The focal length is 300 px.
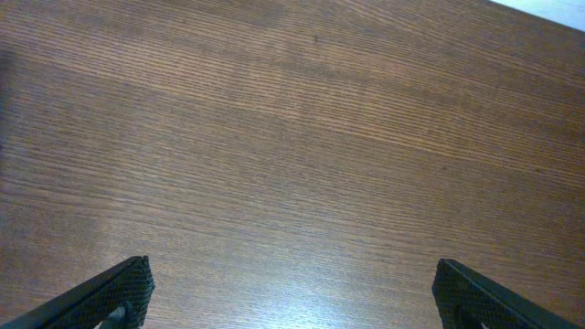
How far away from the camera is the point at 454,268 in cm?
8.4

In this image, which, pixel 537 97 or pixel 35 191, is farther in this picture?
pixel 537 97

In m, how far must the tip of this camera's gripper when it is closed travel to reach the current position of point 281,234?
0.158

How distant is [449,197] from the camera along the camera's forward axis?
0.277 m

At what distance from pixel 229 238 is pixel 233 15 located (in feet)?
0.600

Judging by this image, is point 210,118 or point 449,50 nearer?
point 210,118

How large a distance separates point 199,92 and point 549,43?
343 millimetres

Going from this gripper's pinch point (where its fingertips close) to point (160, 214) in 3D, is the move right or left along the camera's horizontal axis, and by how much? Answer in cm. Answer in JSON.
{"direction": "left", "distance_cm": 10.2}

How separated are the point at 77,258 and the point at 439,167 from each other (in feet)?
1.027

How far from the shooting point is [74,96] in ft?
0.731

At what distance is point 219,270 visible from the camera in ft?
0.794

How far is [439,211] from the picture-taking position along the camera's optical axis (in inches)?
10.84

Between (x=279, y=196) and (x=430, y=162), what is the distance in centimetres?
14.3

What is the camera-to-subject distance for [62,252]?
222mm

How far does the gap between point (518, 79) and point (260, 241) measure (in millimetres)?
293

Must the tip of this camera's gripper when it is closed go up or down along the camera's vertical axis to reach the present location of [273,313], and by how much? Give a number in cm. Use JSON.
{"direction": "down", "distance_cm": 9.2}

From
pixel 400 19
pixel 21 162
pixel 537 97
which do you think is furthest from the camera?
pixel 537 97

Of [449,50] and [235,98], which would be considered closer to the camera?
[235,98]

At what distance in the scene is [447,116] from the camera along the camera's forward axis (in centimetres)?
27.6

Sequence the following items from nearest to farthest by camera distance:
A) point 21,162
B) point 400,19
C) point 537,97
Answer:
1. point 21,162
2. point 400,19
3. point 537,97

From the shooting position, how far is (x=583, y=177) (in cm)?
30.3

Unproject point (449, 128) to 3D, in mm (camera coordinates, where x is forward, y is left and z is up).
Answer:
(276, -149, 33)

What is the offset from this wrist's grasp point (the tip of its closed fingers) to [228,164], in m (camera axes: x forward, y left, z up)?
(0.148, 0.049, 0.034)

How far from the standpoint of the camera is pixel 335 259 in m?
0.258

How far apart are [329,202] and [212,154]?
0.106 metres

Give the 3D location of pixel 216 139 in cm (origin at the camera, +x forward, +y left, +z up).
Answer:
(24.1, 6.0, 1.9)

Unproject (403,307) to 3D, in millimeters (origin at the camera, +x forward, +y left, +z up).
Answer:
(270, -104, -132)
